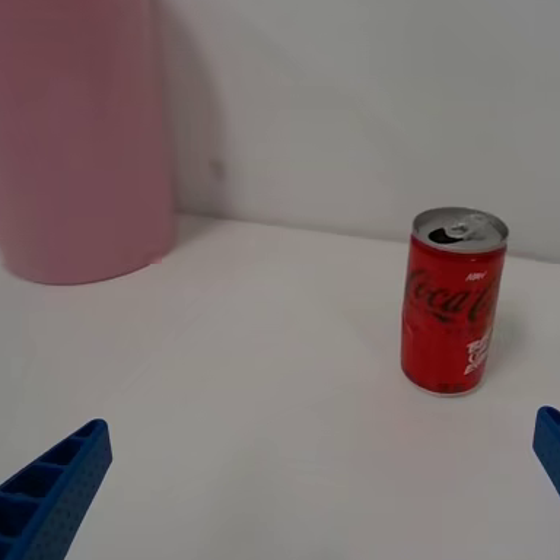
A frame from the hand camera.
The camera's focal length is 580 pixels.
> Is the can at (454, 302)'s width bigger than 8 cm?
no
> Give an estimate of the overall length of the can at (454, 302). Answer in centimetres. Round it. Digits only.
11
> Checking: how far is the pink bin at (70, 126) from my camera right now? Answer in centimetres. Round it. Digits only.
40
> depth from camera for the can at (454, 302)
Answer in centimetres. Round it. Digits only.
30
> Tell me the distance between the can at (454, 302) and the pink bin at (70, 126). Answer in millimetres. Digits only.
288
